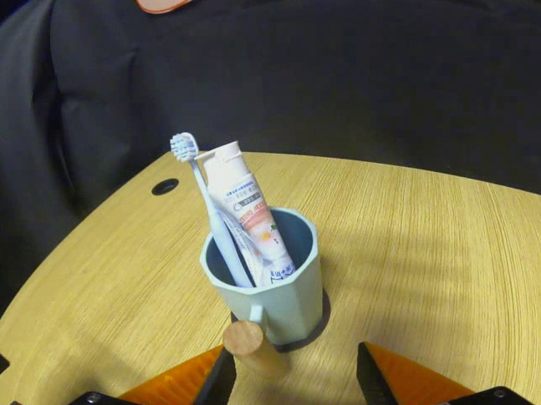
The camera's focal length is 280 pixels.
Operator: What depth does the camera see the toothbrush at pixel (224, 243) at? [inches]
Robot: 7.0
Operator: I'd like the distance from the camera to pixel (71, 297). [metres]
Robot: 0.319
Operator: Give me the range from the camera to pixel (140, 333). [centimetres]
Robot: 25.1
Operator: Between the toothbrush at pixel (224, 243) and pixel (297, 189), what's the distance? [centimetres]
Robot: 26.8
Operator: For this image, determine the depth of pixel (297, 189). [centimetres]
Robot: 42.9
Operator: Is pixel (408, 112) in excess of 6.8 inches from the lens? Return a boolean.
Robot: true
